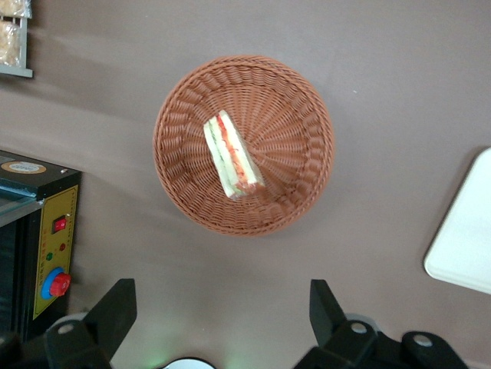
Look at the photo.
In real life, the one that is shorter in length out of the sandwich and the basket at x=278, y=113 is the sandwich.
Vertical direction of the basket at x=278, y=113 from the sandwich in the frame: up
